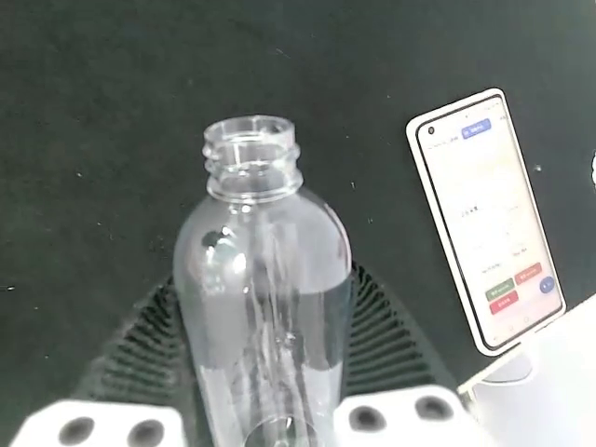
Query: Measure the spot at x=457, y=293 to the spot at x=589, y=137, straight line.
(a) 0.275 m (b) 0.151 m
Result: b
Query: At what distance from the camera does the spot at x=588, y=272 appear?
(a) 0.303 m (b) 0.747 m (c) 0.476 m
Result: a
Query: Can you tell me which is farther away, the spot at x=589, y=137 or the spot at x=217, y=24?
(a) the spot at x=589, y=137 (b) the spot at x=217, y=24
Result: a
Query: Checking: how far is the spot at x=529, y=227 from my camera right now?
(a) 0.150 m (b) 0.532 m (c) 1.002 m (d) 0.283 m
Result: d
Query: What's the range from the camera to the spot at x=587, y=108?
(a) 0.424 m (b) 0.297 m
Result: b
